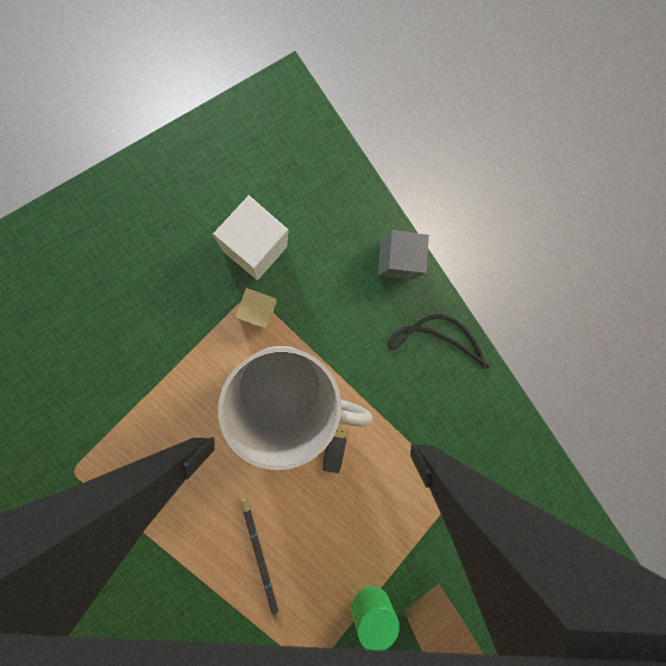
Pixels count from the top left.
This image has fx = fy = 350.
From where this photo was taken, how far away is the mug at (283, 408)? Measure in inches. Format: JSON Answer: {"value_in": 13.4}
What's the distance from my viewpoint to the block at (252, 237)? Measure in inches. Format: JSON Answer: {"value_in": 11.4}
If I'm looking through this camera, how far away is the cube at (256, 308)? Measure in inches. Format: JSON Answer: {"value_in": 12.4}
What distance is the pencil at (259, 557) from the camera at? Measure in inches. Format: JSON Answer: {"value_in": 13.0}
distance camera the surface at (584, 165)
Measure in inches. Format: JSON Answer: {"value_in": 56.4}
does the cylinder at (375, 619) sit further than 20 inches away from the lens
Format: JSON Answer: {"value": false}
